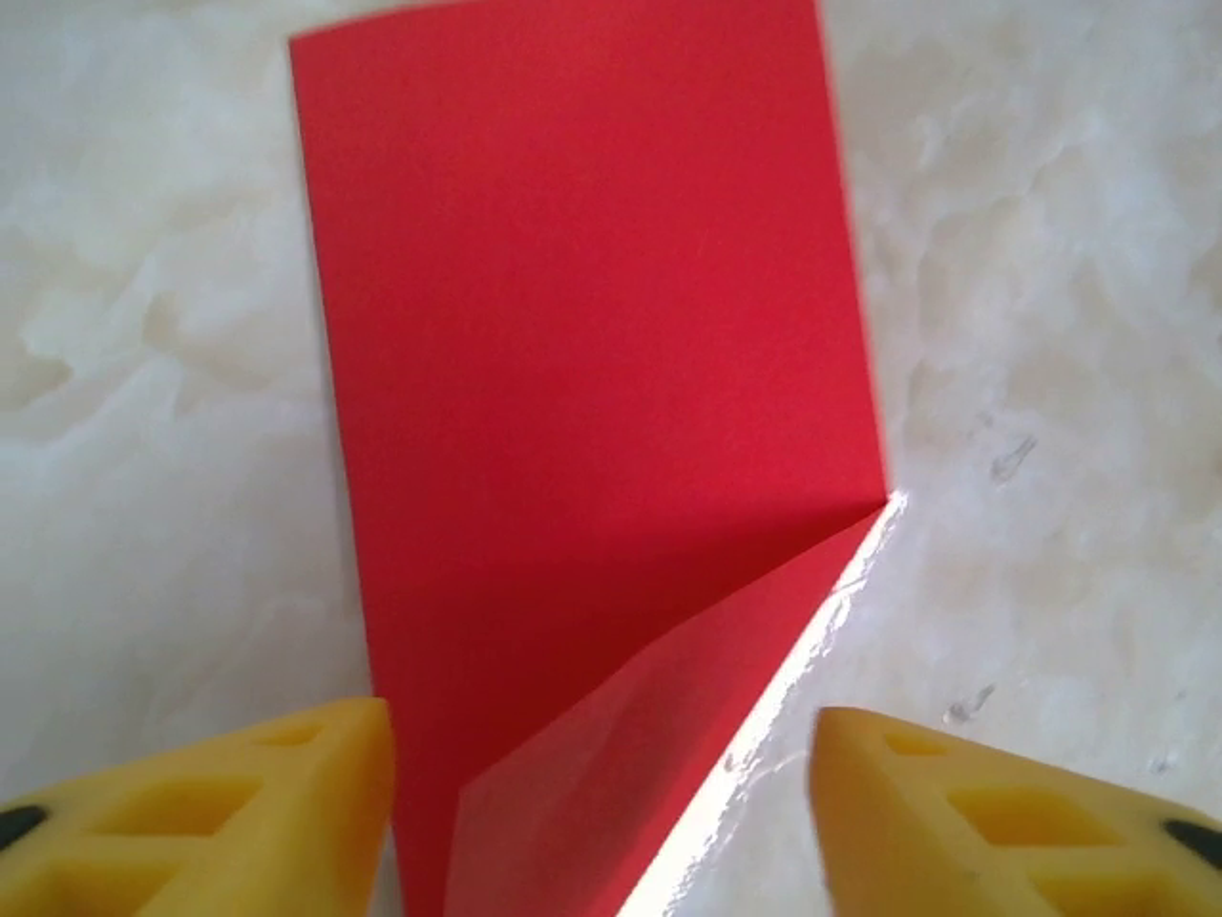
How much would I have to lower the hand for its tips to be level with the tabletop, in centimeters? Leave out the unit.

4.4

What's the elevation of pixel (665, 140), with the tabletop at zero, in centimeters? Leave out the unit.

0.0

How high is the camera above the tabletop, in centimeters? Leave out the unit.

13.6

